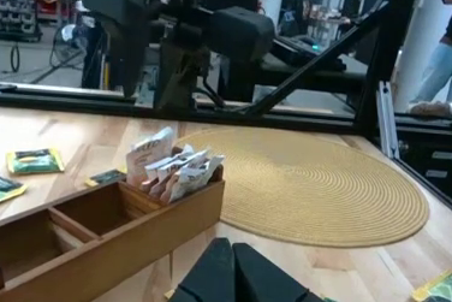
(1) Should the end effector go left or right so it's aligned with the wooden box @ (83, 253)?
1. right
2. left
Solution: 2
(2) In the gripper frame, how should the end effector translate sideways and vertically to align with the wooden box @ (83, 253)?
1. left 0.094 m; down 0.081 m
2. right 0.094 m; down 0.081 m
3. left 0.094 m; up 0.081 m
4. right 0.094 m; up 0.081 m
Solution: 1
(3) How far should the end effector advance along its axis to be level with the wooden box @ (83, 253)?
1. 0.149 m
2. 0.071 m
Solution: 1
